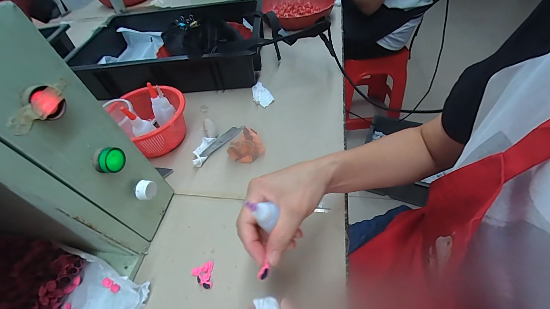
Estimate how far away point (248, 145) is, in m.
0.42
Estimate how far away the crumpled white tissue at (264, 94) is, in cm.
54.7
